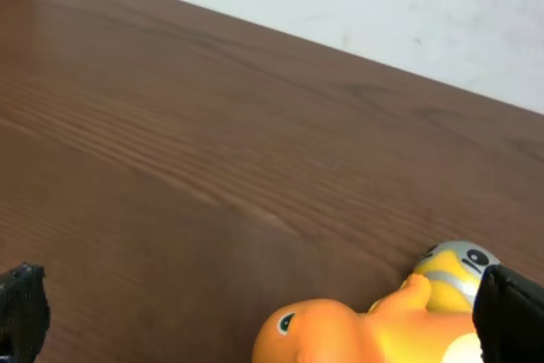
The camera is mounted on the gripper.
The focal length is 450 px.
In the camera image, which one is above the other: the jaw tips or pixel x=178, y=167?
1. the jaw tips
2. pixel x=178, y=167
2. pixel x=178, y=167
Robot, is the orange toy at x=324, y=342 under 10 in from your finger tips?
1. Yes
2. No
1. Yes
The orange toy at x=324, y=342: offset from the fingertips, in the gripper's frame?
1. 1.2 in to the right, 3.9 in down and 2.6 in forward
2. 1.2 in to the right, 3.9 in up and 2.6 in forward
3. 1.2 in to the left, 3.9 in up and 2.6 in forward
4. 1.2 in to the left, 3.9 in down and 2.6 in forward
1. 1.2 in to the right, 3.9 in down and 2.6 in forward
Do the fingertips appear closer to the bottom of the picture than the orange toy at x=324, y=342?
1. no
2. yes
1. no
